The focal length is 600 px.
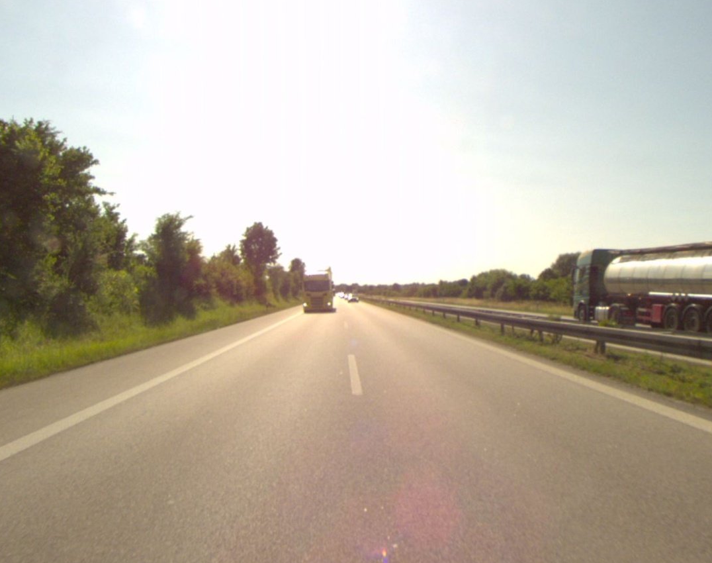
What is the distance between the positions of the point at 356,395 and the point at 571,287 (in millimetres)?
63862

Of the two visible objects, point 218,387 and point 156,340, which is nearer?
point 218,387

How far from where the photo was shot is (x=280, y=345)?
62.6 feet

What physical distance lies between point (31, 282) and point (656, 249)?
2358cm

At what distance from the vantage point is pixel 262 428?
747cm

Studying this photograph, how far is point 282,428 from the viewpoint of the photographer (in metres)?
7.46

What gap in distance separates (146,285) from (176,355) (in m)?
19.9

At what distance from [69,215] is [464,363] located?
24221mm

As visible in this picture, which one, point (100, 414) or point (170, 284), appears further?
point (170, 284)

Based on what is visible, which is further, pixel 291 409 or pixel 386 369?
pixel 386 369

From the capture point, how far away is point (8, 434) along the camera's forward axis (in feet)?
24.5

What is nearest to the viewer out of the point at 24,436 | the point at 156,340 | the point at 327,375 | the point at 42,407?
the point at 24,436

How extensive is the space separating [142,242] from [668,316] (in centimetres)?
3856

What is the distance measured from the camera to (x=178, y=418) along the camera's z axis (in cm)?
811

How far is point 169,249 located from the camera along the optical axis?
3713cm

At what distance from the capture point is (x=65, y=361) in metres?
14.1

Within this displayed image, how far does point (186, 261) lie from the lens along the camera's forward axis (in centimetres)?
3769

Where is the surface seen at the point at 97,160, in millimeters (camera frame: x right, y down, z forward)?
(-12000, -5538, 27820)

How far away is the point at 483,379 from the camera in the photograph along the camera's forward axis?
10.9 metres

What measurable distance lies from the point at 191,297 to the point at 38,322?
68.8ft

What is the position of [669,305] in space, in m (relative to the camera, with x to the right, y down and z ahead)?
(12.58, 1.01, 24.42)

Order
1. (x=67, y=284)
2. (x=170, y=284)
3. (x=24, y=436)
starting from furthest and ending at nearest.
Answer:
(x=170, y=284)
(x=67, y=284)
(x=24, y=436)

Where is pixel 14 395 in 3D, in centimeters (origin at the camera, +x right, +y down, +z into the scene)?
(-614, 204, 1064)
